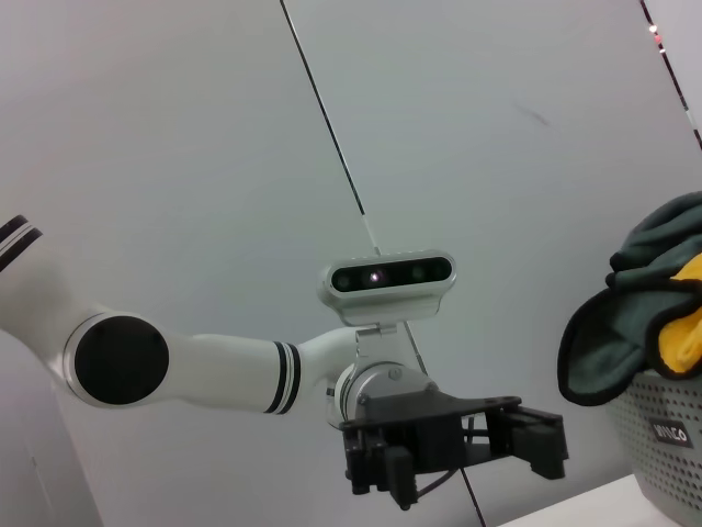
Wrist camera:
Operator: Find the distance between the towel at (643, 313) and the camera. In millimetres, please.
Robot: 544mm.
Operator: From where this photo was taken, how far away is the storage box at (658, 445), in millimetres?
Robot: 563mm.
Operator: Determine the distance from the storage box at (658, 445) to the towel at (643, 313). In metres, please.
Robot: 0.115m.
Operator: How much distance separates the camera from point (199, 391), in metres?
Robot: 0.477m.
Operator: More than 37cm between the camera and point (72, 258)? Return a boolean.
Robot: True
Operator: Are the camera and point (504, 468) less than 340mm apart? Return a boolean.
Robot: False
